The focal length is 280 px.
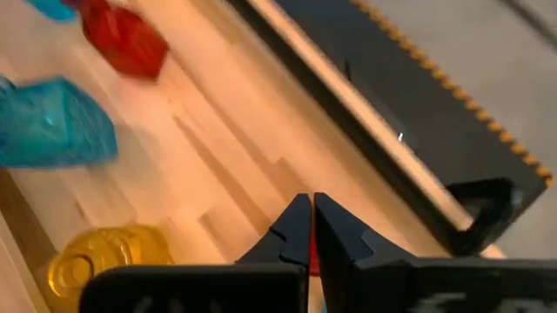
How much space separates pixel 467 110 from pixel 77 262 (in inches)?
55.12

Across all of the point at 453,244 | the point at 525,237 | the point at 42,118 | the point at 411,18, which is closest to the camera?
the point at 42,118

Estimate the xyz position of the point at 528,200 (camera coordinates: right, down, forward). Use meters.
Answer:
(0.989, 0.177, 1.129)

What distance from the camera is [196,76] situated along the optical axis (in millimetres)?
335

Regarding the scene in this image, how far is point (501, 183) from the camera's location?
0.282 m

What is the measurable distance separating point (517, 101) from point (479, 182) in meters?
1.250

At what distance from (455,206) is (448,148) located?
1.015 metres

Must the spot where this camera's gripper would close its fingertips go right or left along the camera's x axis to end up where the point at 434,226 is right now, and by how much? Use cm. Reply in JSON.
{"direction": "right", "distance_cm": 14.5}

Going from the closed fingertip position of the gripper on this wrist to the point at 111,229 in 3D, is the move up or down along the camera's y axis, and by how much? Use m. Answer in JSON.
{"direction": "down", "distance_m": 0.044}

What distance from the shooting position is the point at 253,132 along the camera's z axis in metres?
0.322

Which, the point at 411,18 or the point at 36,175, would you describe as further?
the point at 411,18

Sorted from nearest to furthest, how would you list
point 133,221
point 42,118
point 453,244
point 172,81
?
1. point 42,118
2. point 453,244
3. point 133,221
4. point 172,81

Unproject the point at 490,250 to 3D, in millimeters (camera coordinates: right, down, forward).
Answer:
(201, 92, 272)

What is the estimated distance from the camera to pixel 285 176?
0.312 meters

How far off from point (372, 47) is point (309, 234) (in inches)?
52.96

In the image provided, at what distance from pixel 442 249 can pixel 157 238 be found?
29.4cm

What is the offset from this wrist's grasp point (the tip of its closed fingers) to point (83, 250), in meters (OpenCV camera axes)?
(-0.161, 0.052, 0.101)

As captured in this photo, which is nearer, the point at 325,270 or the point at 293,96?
the point at 325,270

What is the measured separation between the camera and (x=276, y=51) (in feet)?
1.101

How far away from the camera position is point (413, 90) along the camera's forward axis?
1.222 metres

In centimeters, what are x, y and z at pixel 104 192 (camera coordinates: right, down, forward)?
(-19.8, 4.0, 30.9)

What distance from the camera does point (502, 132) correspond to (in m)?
1.189

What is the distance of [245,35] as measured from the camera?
34.5cm

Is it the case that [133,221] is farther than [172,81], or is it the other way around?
[172,81]

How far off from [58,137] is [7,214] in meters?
0.158

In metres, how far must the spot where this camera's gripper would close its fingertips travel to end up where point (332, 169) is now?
0.208

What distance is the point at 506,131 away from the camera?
1202 millimetres
